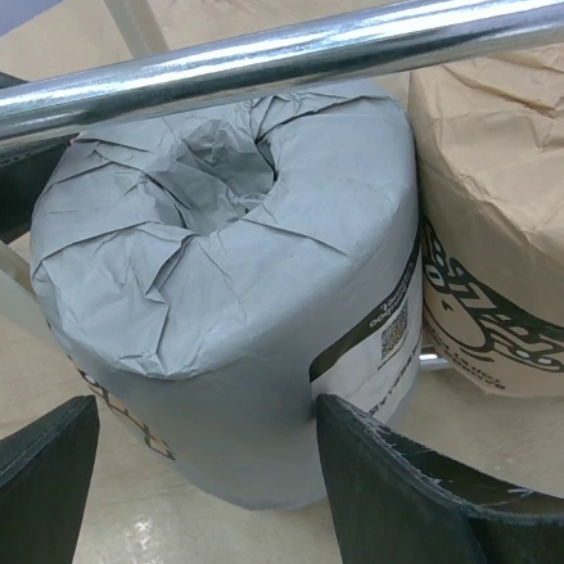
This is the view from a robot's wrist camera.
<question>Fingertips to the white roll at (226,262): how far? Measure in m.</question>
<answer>About 0.045 metres.</answer>
